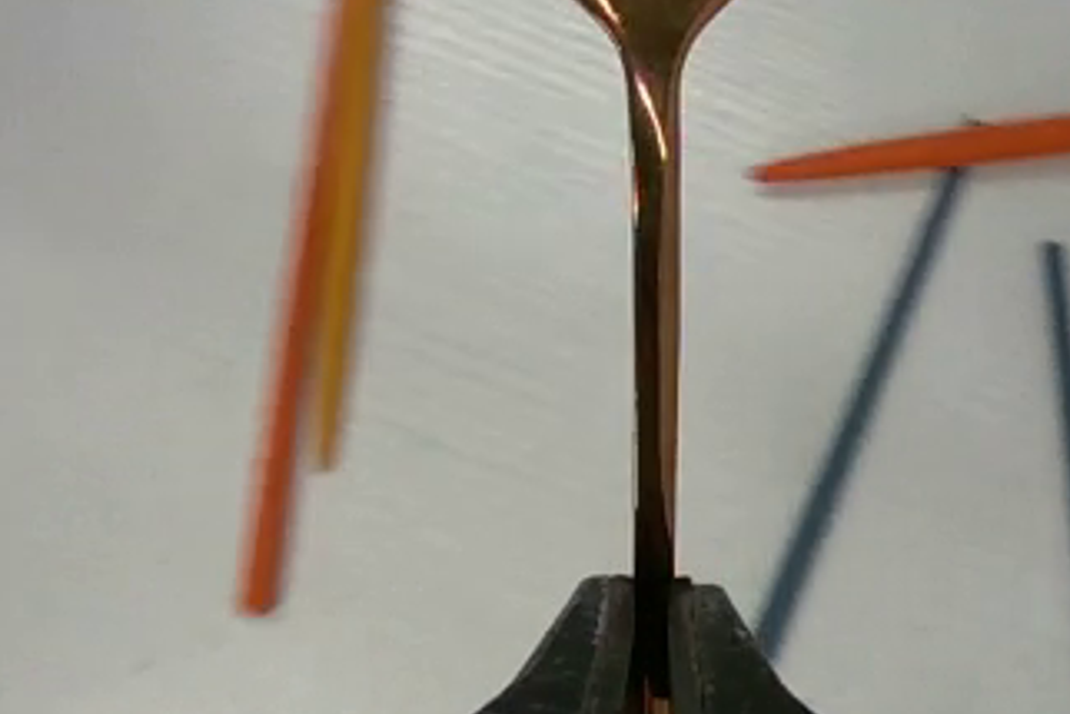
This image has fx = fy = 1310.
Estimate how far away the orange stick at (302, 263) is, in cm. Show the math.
Physical size ≈ 14.2 cm
Edge pixels: (256, 614), (337, 8)
Size in pixels = √((337 − 256)² + (614 − 8)²) = 611 px
Distance = focal length × physical size / size in pixels = 1310 × 14.2 / 611 = 30.4 cm
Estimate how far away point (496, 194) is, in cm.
30.0
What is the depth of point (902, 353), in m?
0.287
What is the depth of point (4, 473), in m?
0.313
